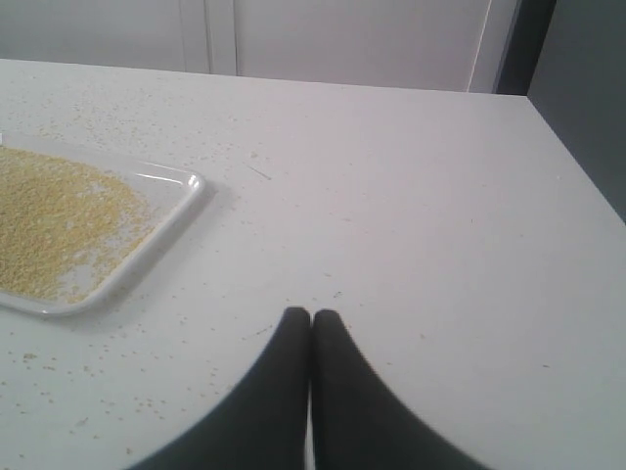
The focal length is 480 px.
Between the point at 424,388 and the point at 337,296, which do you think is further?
the point at 337,296

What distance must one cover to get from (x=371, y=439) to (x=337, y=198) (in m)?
0.399

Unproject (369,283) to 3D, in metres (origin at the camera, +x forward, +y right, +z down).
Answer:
(0.368, 0.044, 0.053)

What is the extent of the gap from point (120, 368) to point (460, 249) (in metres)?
0.272

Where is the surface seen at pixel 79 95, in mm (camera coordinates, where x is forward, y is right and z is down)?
(643, -306, -156)

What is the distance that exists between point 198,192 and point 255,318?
170 millimetres

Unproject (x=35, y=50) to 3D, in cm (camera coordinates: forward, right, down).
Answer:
(86.8, -49.2, -29.1)

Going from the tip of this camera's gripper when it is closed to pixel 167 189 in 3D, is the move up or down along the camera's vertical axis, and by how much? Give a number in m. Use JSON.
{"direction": "up", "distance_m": 0.055}

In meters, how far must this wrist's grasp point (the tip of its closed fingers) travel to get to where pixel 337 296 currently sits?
0.238

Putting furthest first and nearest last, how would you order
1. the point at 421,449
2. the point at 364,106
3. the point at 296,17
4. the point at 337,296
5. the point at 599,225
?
the point at 296,17 → the point at 364,106 → the point at 599,225 → the point at 337,296 → the point at 421,449

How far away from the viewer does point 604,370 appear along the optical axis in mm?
311

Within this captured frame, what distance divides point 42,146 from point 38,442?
0.356 meters

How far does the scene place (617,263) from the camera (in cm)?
39.9

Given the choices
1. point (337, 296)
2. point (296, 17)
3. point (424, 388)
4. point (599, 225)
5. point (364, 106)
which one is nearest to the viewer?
point (424, 388)

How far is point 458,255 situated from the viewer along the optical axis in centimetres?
39.9

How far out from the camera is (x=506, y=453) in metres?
0.264

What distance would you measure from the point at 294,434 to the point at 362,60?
818 millimetres

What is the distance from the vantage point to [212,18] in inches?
31.34

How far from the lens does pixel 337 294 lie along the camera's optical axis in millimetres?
357

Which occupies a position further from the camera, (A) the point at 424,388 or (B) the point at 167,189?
(B) the point at 167,189

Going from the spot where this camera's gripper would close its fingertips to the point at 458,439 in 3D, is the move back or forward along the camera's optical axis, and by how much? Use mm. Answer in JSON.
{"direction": "forward", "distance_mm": 150}

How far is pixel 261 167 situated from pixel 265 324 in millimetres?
213

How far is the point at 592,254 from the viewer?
40.8 centimetres

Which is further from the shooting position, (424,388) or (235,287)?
(235,287)

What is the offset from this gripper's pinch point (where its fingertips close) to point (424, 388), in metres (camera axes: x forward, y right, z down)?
(0.175, 0.069, 0.074)

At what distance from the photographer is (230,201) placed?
452 millimetres

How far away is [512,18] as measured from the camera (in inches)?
30.09
